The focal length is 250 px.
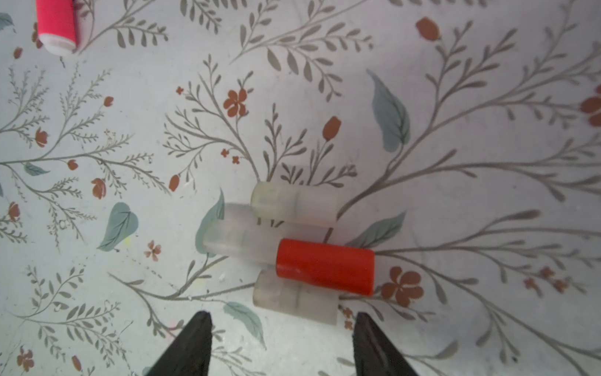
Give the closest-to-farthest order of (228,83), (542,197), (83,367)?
(542,197) → (228,83) → (83,367)

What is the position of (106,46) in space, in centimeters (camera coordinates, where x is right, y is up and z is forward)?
(-11.0, 7.5, 13.2)

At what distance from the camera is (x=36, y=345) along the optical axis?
0.501 ft

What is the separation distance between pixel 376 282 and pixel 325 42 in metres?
0.10

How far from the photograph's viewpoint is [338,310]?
11.2 centimetres

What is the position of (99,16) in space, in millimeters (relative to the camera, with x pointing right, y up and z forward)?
(-115, 92, 132)

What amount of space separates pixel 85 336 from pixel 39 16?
0.573 ft

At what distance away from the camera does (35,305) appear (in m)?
0.15

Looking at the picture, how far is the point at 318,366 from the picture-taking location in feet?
0.38

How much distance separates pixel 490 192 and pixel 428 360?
0.07 metres

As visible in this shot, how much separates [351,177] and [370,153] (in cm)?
1.2

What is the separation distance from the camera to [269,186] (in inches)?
4.39

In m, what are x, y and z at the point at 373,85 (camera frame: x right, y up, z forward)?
(0.030, 0.040, 0.105)

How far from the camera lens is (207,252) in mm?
124

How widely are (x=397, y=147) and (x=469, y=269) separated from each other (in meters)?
0.05

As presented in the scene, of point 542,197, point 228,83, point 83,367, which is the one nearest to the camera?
point 542,197

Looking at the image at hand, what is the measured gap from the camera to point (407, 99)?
0.337 feet

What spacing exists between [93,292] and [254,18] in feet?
0.56

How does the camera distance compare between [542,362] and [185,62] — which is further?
[185,62]

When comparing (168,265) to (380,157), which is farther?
(168,265)

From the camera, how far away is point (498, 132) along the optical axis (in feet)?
0.32

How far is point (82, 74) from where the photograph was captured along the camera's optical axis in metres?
0.14
